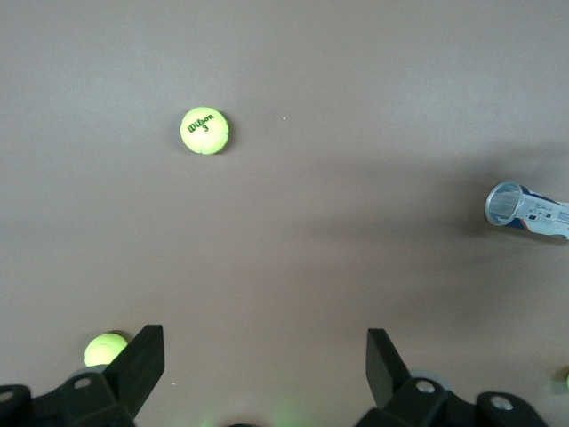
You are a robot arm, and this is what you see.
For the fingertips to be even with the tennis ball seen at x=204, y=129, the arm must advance 0.338 m.
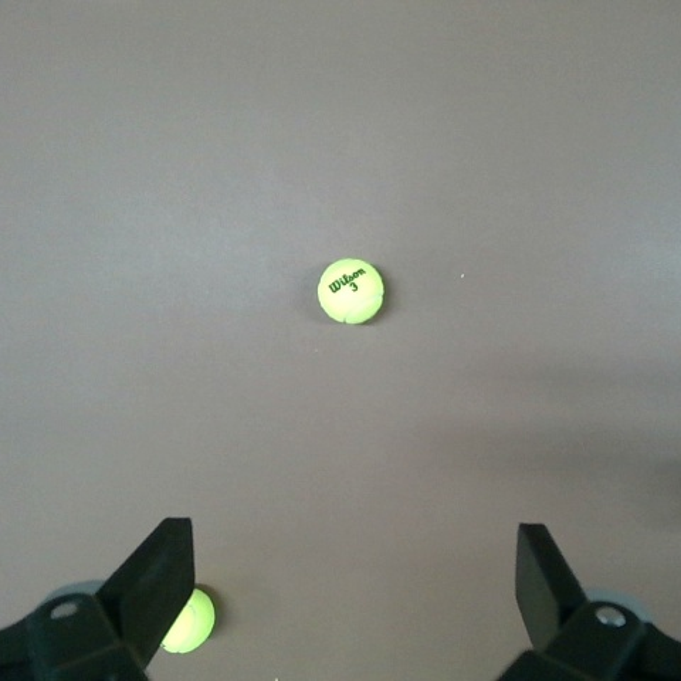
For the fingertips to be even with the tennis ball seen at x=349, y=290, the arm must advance 0.404 m.
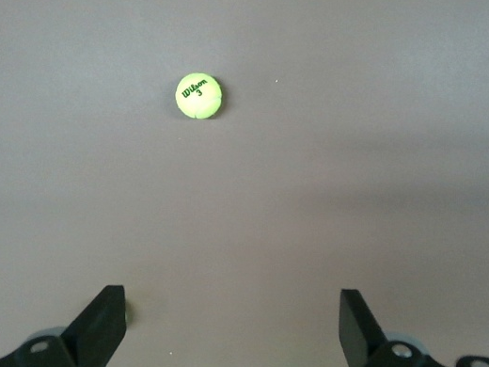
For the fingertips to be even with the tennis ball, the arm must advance 0.381 m.
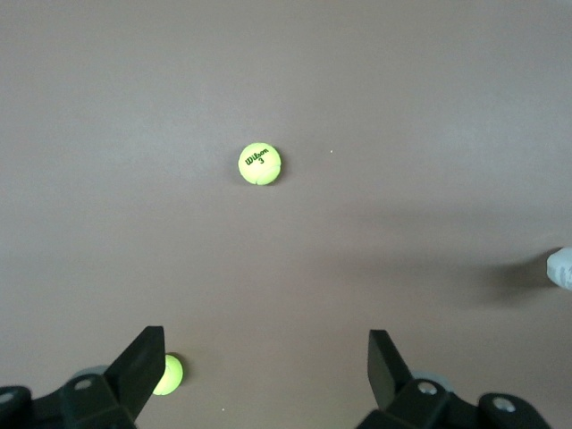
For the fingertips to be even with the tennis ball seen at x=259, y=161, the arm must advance 0.393 m.
